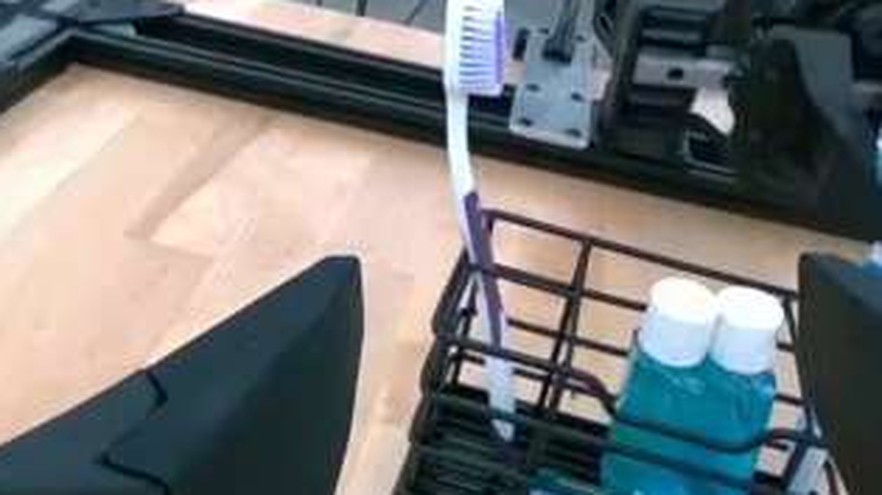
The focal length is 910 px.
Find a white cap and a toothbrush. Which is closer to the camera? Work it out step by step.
White cap: at (751, 317), depth ≈ 29.3 cm
Toothbrush: at (471, 15), depth ≈ 25.0 cm
Comparison: 25.0 < 29.3
Answer: toothbrush
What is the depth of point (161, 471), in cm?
5.9
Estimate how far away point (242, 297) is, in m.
0.408
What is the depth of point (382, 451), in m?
0.346
